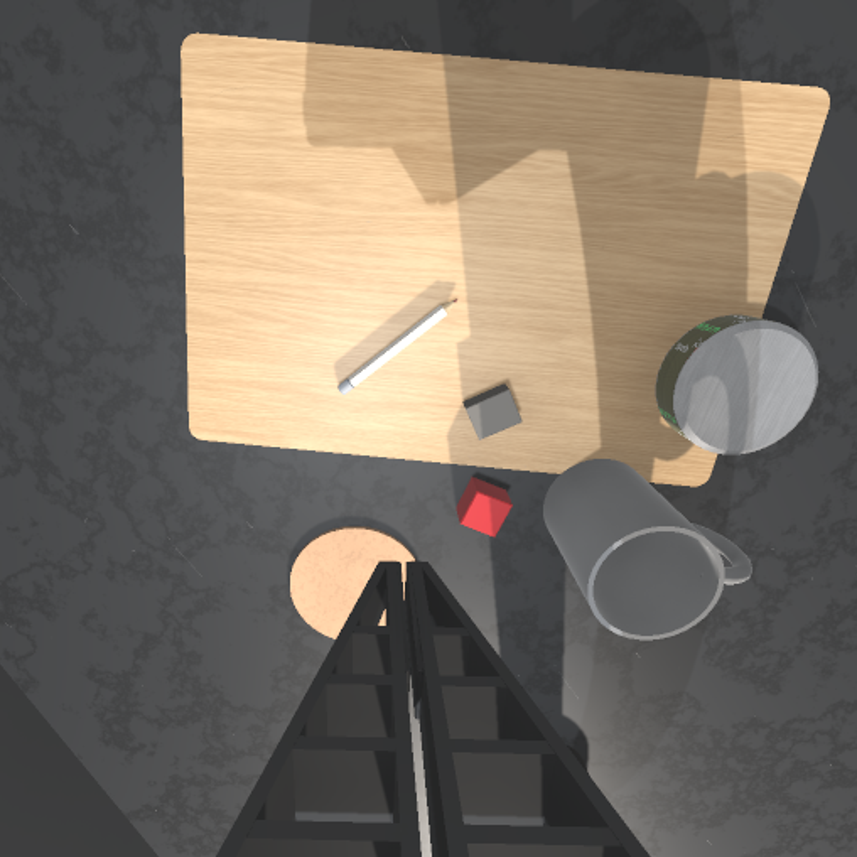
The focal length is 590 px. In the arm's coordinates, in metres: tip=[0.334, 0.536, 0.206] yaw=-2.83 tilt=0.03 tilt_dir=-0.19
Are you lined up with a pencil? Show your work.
Pencil: at (395, 346)
Spot straight below the gripper: (392, 339)
Gap right in the image ≈ 0.002 m
Gap up in the image ≈ -0.004 m
Image right, in the arm's axes = (cos(yaw), sin(yaw)) = (cos(-2.83), sin(-2.83)) = (-0.952, -0.307)
Image up, in the arm's axes = (-sin(yaw), cos(yaw)) = (0.307, -0.952)
Move = gap right * image right + gap up * image up = 0.002 * (-0.952, -0.307) + (-0.004) * (0.307, -0.952) = (-0.003, 0.003) m
Goal = tip + move = (0.334, 0.536) + (-0.003, 0.003) = (0.331, 0.539) m
Length of the move = sqrt((-0.003)^2 + 0.003^2) = 0.004 m
Lined up (within 0.02 m)? 0.004 < 0.02, so yes
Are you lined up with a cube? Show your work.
Cube: at (483, 506)
Spot straight below the gripper: (392, 339)
Gap right in the image ≈ 0.065 m
Gap up in the image ≈ -0.108 m
Image right, in the arm's axes = (cos(yaw), sin(yaw)) = (cos(-2.83), sin(-2.83)) = (-0.952, -0.307)
Image up, in the arm's axes = (-sin(yaw), cos(yaw)) = (0.307, -0.952)
Move = gap right * image right + gap up * image up = 0.065 * (-0.952, -0.307) + (-0.108) * (0.307, -0.952) = (-0.095, 0.083) m
Goal = tip + move = (0.334, 0.536) + (-0.095, 0.083) = (0.239, 0.619) m
Length of the move = sqrt((-0.095)^2 + 0.083^2) = 0.126 m
Lined up (within 0.02 m)? 0.126 >= 0.02, so no
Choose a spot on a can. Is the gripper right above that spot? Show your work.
Can: at (736, 383)
Spot straight below the gripper: (392, 339)
Gap right in the image ≈ 0.209 m
Gap up in the image ≈ -0.017 m
Image right, in the arm's axes = (cos(yaw), sin(yaw)) = (cos(-2.83), sin(-2.83)) = (-0.952, -0.307)
Image up, in the arm's axes = (-sin(yaw), cos(yaw)) = (0.307, -0.952)
Move = gap right * image right + gap up * image up = 0.209 * (-0.952, -0.307) + (-0.017) * (0.307, -0.952) = (-0.204, -0.048) m
Goal = tip + move = (0.334, 0.536) + (-0.204, -0.048) = (0.130, 0.488) m
Length of the move = sqrt((-0.204)^2 + (-0.048)^2) = 0.210 m
Lined up (within 0.02 m)? 0.210 >= 0.02, so no
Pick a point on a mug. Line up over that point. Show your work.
Mug: at (645, 567)
Spot straight below the gripper: (392, 339)
Gap right in the image ≈ 0.174 m
Gap up in the image ≈ -0.143 m
Image right, in the arm's axes = (cos(yaw), sin(yaw)) = (cos(-2.83), sin(-2.83)) = (-0.952, -0.307)
Image up, in the arm's axes = (-sin(yaw), cos(yaw)) = (0.307, -0.952)
Move = gap right * image right + gap up * image up = 0.174 * (-0.952, -0.307) + (-0.143) * (0.307, -0.952) = (-0.210, 0.083) m
Goal = tip + move = (0.334, 0.536) + (-0.210, 0.083) = (0.124, 0.619) m
Length of the move = sqrt((-0.210)^2 + 0.083^2) = 0.226 m
Lined up to begin with (within 0.02 m)? 0.226 >= 0.02, so no
